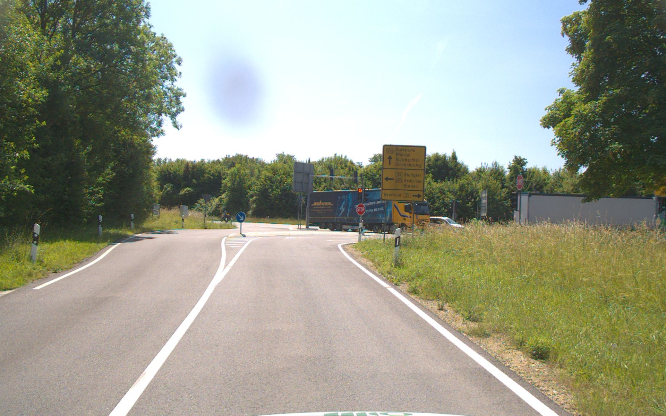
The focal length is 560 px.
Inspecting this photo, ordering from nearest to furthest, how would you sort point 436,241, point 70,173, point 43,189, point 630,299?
point 630,299 → point 436,241 → point 43,189 → point 70,173

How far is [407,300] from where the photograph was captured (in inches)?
365

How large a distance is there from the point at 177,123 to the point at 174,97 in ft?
9.81

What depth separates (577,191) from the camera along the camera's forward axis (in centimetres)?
2267

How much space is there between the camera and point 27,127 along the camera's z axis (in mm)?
21718

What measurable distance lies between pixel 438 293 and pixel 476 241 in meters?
6.89

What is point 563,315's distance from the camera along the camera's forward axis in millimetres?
8559

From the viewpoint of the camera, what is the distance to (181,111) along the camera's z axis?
39.5 meters

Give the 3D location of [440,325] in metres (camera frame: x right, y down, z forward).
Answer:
(1.32, 1.49, 7.23)

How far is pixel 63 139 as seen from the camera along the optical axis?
83.7 ft

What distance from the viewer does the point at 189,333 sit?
669 centimetres

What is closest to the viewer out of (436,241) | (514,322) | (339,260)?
(514,322)

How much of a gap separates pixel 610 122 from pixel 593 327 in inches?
596

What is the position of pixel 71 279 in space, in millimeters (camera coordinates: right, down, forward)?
(-5405, 1452, 11353)

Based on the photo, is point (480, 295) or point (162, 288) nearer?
point (480, 295)

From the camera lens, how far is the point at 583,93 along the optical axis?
21.6 meters

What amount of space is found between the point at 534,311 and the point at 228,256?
35.0ft

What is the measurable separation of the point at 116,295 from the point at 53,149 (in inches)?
758

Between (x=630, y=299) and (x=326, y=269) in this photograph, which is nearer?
(x=630, y=299)

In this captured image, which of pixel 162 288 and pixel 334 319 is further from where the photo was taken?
pixel 162 288

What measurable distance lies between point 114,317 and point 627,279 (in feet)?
26.7

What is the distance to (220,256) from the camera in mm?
16895

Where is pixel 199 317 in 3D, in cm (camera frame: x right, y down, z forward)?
(-191, 147, 770)
